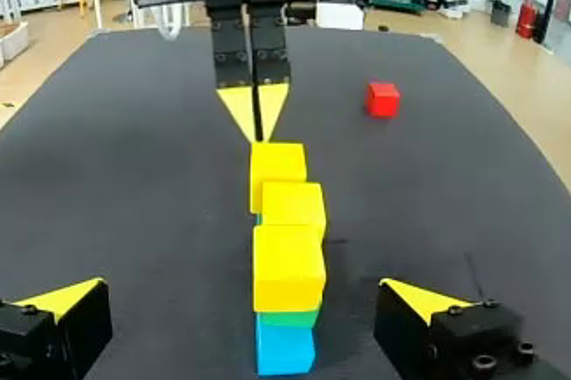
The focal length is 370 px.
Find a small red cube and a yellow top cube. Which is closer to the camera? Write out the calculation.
Small red cube: at (382, 98), depth ≈ 40.3 cm
Yellow top cube: at (289, 204), depth ≈ 18.1 cm
Depths: 18.1 < 40.3
Answer: yellow top cube
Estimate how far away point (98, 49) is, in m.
0.582
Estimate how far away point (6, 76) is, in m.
2.404
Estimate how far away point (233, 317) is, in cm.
22.0
